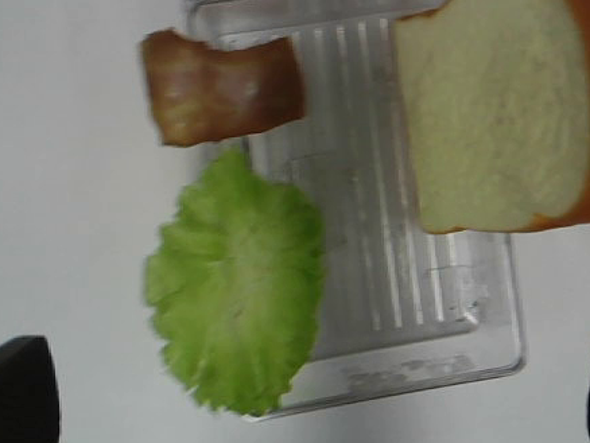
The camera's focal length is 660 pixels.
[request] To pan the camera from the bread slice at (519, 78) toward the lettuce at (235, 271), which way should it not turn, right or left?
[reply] Right.
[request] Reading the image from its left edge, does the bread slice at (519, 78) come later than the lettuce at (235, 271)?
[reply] Yes.
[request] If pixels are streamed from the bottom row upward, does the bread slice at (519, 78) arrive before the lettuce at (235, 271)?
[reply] No.
